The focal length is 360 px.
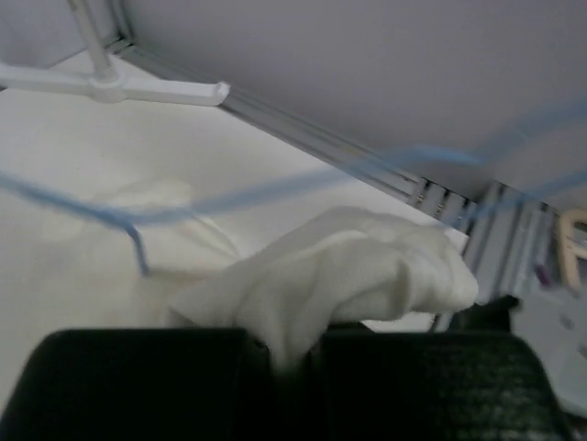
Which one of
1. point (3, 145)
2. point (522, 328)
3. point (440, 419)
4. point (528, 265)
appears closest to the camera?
point (440, 419)

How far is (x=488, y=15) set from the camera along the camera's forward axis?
378 millimetres

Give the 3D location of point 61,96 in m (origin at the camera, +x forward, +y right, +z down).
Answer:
(0.555, -0.367, -0.198)

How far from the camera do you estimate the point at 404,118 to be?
0.510m

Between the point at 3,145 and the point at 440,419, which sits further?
the point at 3,145

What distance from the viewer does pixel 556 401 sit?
3.2 centimetres

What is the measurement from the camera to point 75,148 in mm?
494

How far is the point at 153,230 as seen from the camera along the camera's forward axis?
0.416 metres

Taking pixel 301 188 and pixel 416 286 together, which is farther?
pixel 301 188

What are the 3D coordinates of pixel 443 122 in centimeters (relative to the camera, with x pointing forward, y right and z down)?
(48.4, 19.9, -13.6)

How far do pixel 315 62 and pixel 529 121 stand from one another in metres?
0.294

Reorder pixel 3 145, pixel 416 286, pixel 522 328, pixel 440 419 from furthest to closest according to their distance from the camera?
pixel 3 145 > pixel 522 328 > pixel 416 286 > pixel 440 419

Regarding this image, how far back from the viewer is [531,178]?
476 mm

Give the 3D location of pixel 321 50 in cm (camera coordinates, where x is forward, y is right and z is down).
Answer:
(50.8, 3.5, -24.5)

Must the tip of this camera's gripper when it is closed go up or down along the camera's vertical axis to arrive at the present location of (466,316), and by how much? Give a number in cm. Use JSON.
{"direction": "down", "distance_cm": 5.1}

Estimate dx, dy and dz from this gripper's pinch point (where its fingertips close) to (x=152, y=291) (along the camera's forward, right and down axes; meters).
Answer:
(0.226, -0.149, 0.054)

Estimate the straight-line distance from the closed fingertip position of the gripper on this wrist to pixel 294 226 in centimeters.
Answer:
29.5

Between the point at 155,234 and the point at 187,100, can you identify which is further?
the point at 187,100

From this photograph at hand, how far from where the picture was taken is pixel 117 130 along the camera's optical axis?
1.703 ft

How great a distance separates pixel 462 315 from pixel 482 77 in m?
0.302

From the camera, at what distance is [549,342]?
19.7cm

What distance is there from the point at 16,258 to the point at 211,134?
0.285 meters

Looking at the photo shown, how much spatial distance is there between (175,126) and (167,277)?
10.02 inches

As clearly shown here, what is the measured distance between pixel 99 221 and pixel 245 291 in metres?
0.393

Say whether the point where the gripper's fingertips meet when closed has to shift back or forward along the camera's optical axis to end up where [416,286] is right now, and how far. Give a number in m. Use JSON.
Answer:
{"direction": "back", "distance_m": 0.051}

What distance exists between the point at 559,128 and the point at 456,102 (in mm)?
119

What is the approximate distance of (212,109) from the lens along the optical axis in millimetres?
561
